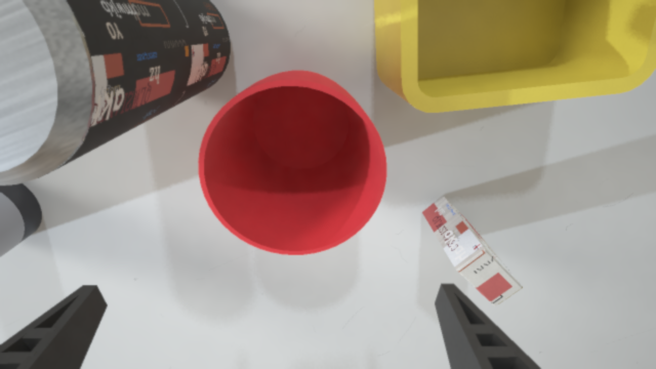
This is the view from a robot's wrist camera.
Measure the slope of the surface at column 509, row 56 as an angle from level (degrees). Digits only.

0

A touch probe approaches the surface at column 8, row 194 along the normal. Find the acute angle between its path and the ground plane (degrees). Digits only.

1

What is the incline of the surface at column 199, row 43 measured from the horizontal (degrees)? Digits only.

90

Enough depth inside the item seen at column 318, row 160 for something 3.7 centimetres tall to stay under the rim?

yes

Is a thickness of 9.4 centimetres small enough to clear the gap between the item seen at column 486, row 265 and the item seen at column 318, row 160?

no

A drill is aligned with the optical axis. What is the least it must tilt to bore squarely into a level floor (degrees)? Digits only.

23

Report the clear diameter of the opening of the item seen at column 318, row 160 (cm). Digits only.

6.4

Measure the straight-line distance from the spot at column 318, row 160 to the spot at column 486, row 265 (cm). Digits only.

10.6

